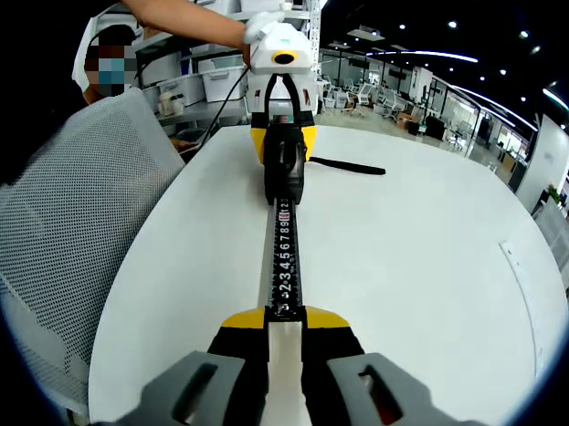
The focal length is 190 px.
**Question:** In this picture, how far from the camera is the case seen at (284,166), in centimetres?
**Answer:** 20.1

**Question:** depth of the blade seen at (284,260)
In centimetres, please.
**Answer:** 14.9

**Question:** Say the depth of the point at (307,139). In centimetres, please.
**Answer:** 23.8

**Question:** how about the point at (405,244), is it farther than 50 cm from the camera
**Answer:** no

